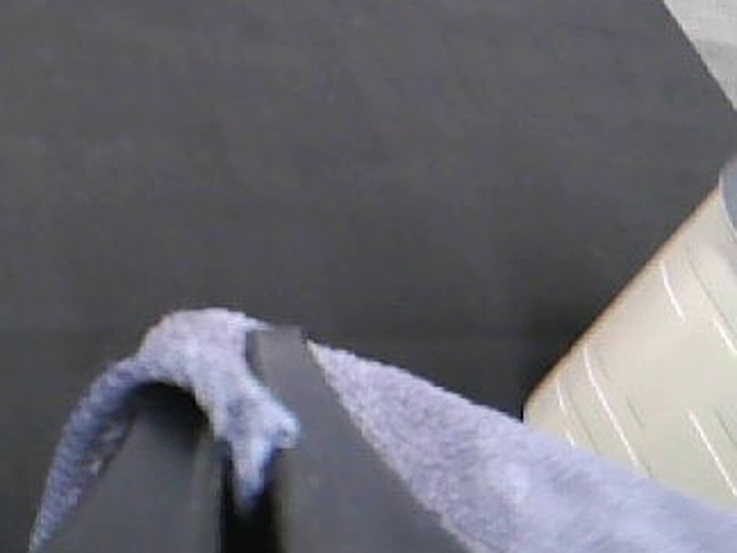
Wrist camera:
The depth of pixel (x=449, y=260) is 71.3 centimeters.
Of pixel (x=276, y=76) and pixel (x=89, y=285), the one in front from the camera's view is pixel (x=89, y=285).
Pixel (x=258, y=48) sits 74.3 centimeters from the camera.
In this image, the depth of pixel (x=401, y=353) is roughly 64.9 centimeters.
